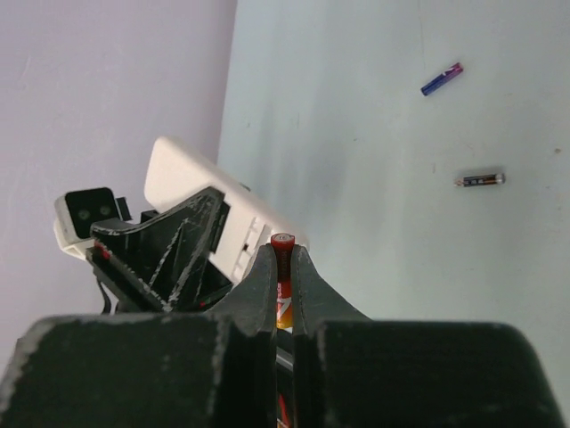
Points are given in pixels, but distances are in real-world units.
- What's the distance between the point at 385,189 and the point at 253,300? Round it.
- 0.34 meters.
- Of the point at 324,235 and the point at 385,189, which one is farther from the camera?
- The point at 324,235.
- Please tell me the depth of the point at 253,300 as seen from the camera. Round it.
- 0.09 meters.
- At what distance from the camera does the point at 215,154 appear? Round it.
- 0.79 meters.
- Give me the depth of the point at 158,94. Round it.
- 0.70 meters.
